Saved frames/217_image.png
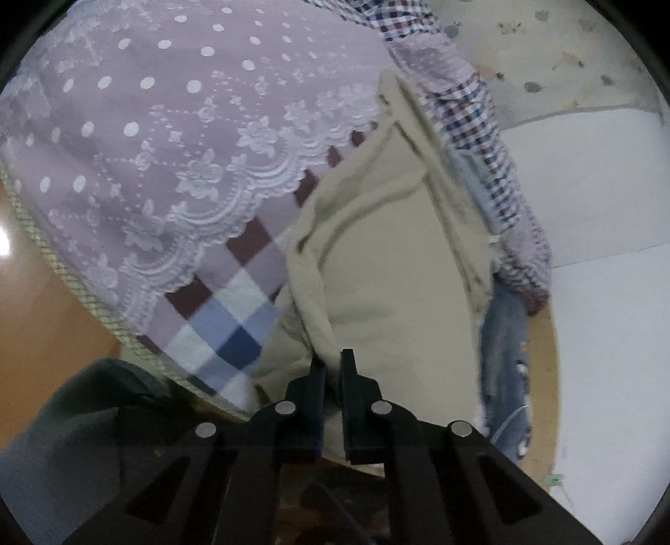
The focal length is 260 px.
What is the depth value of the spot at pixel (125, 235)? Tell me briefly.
3.8 inches or so.
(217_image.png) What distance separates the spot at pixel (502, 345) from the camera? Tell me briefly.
Its depth is about 27.6 inches.
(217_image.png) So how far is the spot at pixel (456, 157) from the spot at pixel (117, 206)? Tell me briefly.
They're about 33.6 inches apart.
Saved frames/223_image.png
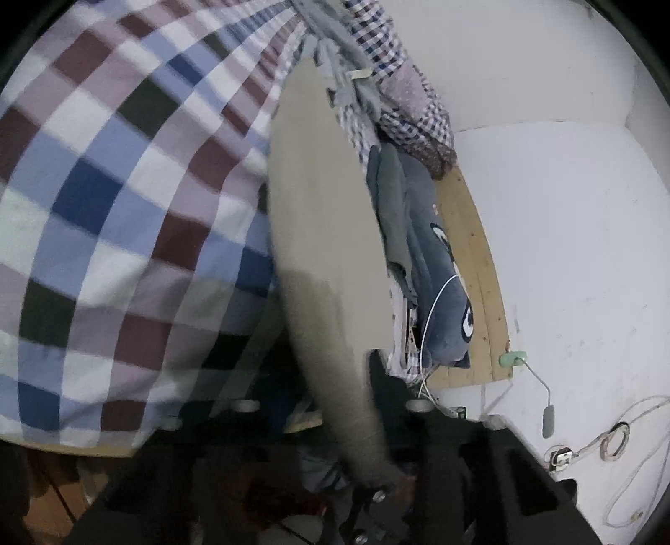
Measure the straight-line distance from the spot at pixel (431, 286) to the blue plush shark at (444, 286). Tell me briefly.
That's roughly 1.7 inches.
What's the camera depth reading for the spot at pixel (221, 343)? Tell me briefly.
5.2 inches or so.
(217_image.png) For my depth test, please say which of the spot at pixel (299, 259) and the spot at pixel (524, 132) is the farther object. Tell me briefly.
The spot at pixel (524, 132) lies farther out.
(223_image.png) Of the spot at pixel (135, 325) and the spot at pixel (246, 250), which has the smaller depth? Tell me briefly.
I'd say the spot at pixel (135, 325).
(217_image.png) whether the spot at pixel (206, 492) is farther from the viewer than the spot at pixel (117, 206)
Nope
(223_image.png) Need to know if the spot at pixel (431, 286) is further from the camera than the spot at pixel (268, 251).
Yep
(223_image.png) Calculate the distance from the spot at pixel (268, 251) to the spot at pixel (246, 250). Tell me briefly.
I get 0.6 inches.
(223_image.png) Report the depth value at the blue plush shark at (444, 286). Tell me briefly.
About 30.1 inches from the camera.
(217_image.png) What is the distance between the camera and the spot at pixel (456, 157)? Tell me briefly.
Around 26.2 inches.
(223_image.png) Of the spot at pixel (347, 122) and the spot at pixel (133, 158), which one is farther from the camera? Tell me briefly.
The spot at pixel (347, 122) is farther.
